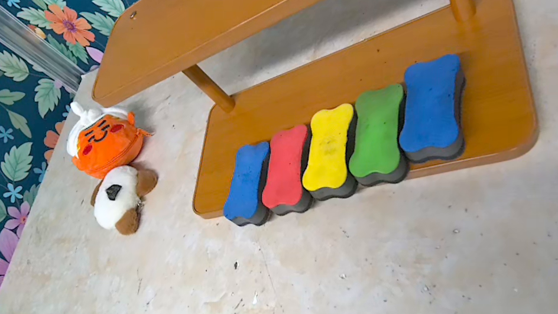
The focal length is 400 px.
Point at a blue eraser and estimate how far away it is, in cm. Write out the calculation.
Position in the image: (431, 138)
Endpoints: (431, 160), (432, 61)
Span in pixels = √((432 − 431)² + (160 − 61)²) = 99 px
Physical span ≈ 6.8 cm
Depth = focal length × physical span / span in pixels = 400 × 6.8 / 99 = 27.5 cm
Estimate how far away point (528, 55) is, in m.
0.27
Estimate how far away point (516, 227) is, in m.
0.24
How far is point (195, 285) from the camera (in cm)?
37.8
